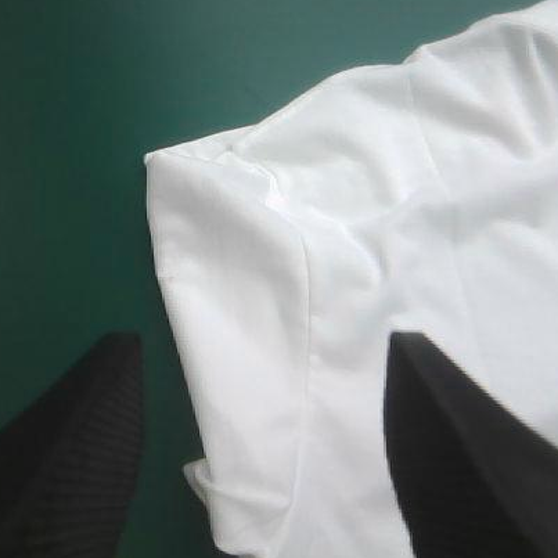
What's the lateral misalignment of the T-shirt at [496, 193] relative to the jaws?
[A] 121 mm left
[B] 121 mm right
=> [B] 121 mm right
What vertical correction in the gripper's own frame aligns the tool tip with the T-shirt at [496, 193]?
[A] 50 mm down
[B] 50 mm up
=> [A] 50 mm down
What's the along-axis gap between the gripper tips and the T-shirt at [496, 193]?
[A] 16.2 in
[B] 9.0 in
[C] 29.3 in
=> [B] 9.0 in
